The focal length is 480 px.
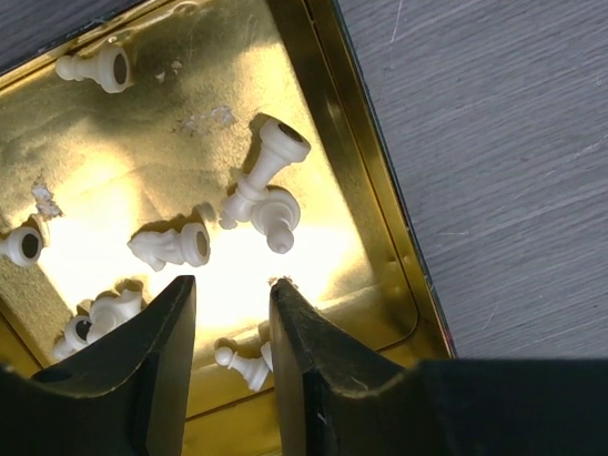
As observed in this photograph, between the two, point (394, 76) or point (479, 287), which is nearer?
point (394, 76)

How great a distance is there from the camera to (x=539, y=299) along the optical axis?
231 millimetres

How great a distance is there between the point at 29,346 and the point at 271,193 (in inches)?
5.22

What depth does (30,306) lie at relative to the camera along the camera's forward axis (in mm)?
197

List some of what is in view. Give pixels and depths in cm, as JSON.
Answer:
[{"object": "gold tray", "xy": [385, 236], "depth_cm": 20.5}]

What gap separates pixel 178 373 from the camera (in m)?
0.102

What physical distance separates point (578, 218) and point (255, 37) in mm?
154

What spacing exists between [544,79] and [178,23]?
0.137 meters

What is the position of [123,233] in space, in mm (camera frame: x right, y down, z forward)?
(-74, 2, 190)

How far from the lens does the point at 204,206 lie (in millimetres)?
190

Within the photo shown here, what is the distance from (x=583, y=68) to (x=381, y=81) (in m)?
0.075

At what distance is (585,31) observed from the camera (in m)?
0.188

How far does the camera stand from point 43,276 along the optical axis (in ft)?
0.631

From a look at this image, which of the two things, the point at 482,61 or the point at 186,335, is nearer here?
the point at 186,335

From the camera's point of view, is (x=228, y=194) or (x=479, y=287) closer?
(x=228, y=194)

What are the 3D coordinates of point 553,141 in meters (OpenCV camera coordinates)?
(0.097, -0.034, 0.203)

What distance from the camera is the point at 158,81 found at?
0.169m

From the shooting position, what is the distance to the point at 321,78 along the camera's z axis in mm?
177
